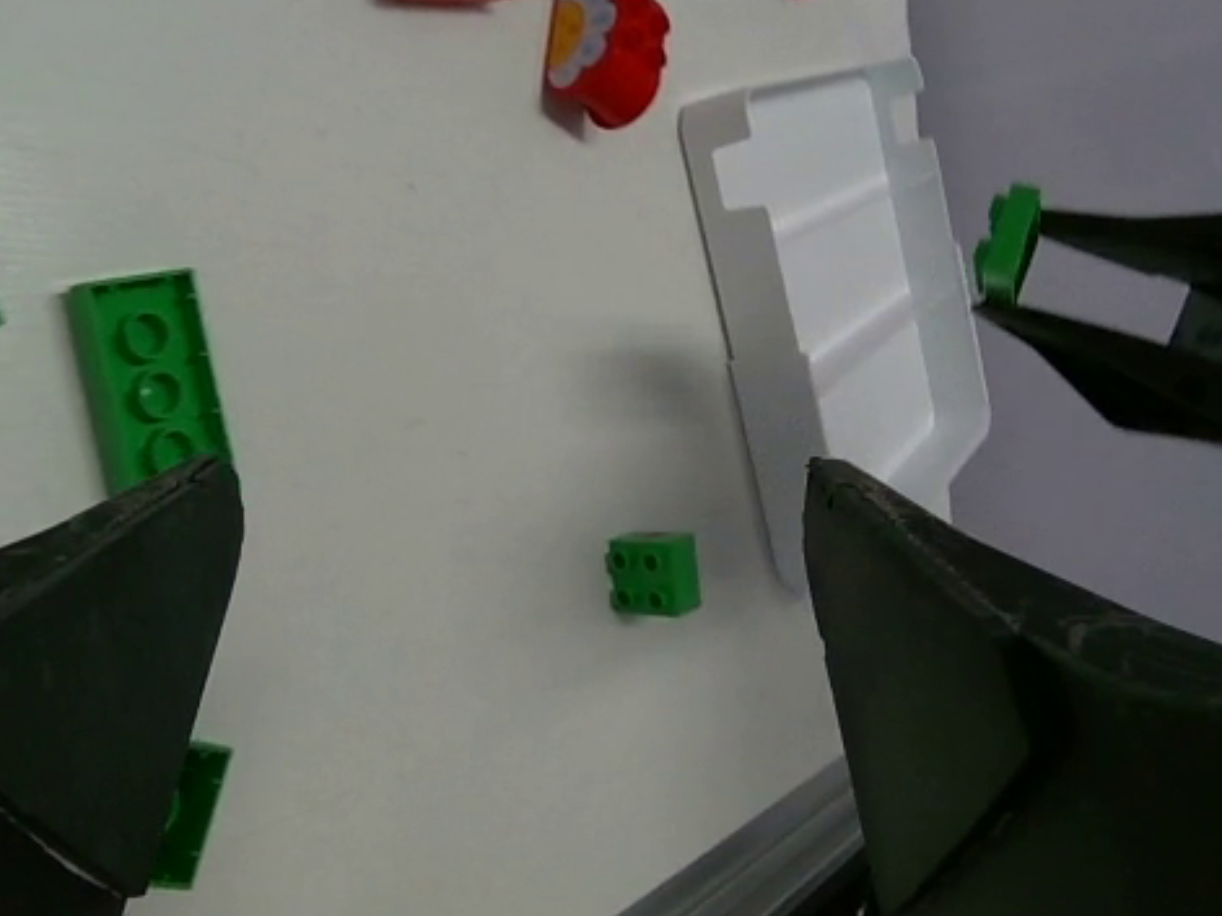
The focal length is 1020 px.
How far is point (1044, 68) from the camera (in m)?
0.784
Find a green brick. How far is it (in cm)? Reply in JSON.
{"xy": [138, 328], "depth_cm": 27.1}
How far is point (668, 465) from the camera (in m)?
0.475
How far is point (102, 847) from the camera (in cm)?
10.6
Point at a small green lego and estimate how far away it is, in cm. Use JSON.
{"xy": [652, 569], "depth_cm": 42.0}
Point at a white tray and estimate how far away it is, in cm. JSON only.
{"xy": [823, 214], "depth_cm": 62.3}
